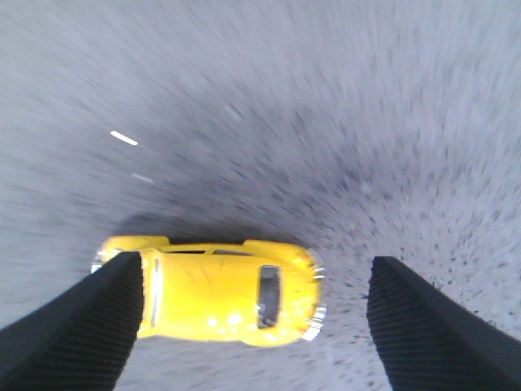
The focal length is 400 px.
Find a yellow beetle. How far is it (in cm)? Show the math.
Pixel: (250, 292)
Opposite edges: (206, 340), (210, 243)
Size in pixels = sqrt((210 - 206)^2 + (340 - 243)^2) = 97 px
True size ≈ 4.2 cm
Distance from the camera = focal length * true size / size in pixels = 400 * 4.2 / 97 = 17.3 cm
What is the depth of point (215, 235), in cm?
20.4
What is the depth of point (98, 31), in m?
0.221
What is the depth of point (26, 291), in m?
0.213
